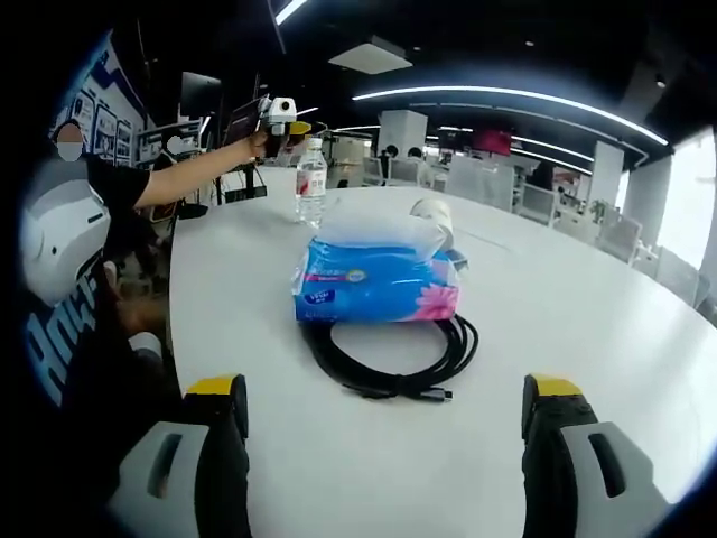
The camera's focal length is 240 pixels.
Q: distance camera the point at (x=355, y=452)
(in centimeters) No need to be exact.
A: About 11cm
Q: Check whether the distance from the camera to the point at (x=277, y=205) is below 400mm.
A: No
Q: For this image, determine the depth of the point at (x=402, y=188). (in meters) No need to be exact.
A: About 1.13m
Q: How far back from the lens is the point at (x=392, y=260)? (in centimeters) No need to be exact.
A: About 21cm
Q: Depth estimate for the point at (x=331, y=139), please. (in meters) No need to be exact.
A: About 4.18m
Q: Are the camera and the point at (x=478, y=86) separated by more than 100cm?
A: Yes
